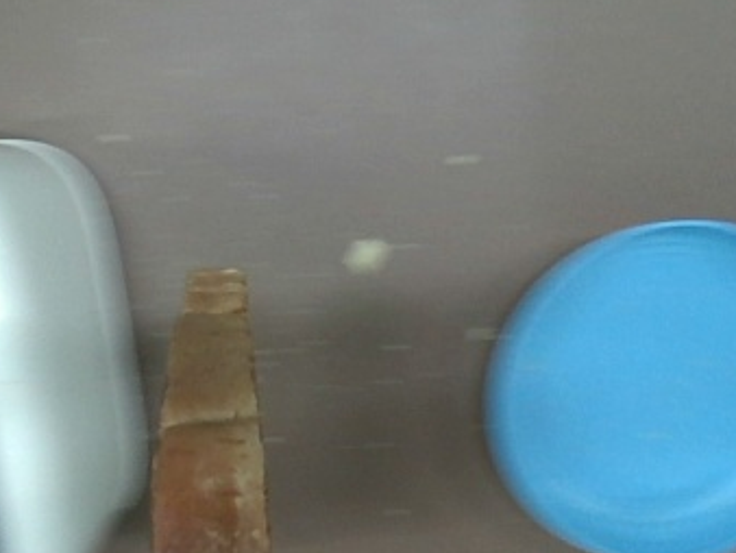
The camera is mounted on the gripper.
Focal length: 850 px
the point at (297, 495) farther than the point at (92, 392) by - 9.8 cm
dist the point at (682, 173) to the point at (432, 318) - 16.1 cm
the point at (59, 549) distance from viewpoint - 34.6 cm
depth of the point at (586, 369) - 50.4 cm
